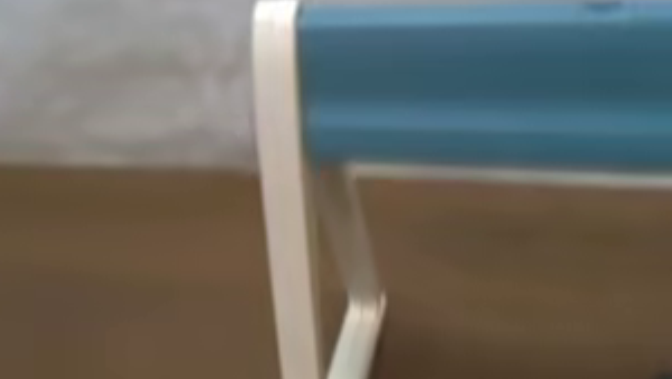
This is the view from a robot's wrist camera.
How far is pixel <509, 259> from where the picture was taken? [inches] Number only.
22.9
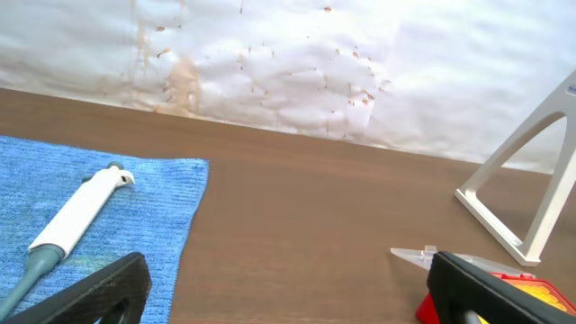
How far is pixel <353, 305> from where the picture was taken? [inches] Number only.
11.5
